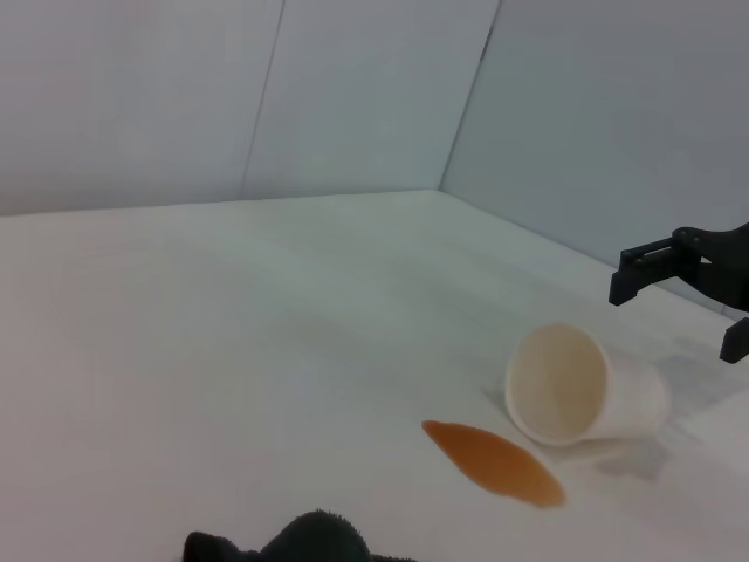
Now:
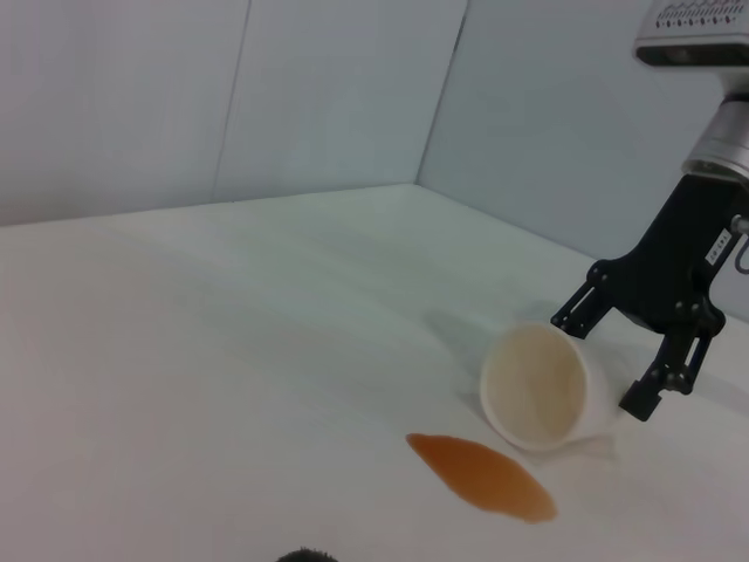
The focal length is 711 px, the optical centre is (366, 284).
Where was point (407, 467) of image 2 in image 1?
[421, 450]
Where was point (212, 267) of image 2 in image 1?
[238, 257]
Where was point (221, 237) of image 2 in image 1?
[248, 230]
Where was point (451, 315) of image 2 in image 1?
[469, 314]
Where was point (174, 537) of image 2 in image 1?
[196, 498]
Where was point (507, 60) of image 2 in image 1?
[534, 70]
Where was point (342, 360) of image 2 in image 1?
[361, 349]
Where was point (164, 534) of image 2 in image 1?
[186, 494]
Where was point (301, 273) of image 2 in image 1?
[324, 267]
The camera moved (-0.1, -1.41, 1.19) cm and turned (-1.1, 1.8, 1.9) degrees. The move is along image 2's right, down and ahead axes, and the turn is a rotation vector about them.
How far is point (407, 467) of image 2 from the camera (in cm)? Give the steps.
Match in image 1: (421, 450)
Lens distortion: small
With the camera's turn undone = (421, 450) rotated by (1.1, -1.8, -1.9) degrees = (404, 434)
Shift in y = 434 - 467 = -33 px
Pixels from centre = 434 - 284 = 150 px
Depth = (focal length * move down - pixels from centre * move ahead) / shift = (711 * (-1.41) - 150 * 1.19) / (-33) = (-1002.51 - 178.5) / (-33) = -1181.01 / (-33) = 35.8 cm
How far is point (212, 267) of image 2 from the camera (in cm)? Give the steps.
Match in image 1: (238, 257)
Lens distortion: small
With the camera's turn undone = (238, 257) rotated by (1.1, -1.8, -1.9) degrees = (214, 248)
Shift in y = 248 - 267 = -19 px
Pixels from centre = 248 - 284 = -36 px
Depth = (focal length * move down - pixels from centre * move ahead) / shift = (711 * (-1.41) - (-36) * 1.19) / (-19) = (-1002.51 - (-42.84)) / (-19) = -959.67 / (-19) = 50.5 cm
